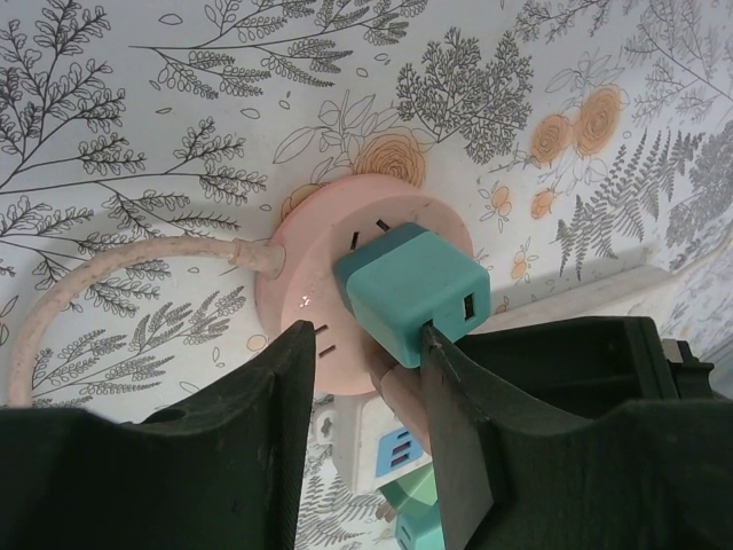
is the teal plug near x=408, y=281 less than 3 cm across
no
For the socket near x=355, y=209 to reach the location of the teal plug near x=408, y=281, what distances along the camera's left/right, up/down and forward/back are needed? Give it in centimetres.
right by 1.8 cm, then down by 2.7 cm, then back by 1.6 cm
